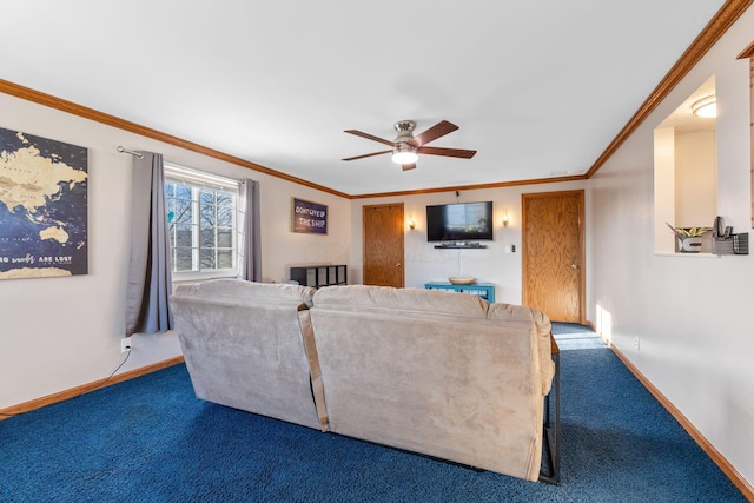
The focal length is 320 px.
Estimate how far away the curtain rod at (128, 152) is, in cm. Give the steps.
Edges: (116, 148), (143, 155)
Physical span ~ 25.3 cm
Span in the image = sqrt((143 - 116)**2 + (155 - 148)**2) = 28 px
Depth = focal length * physical span / span in the image = 320 * 25.3 / 28 = 289.1 cm
